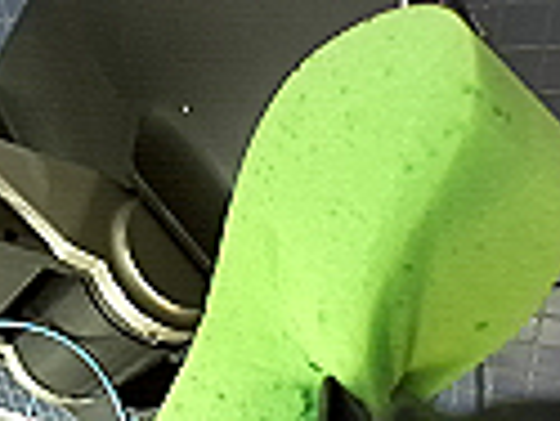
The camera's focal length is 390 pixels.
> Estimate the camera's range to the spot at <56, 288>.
approx. 288 mm
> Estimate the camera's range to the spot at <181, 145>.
approx. 310 mm
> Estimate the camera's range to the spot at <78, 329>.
approx. 284 mm
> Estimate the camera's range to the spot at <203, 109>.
approx. 304 mm
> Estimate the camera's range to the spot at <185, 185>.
approx. 302 mm
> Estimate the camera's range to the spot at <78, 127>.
approx. 396 mm
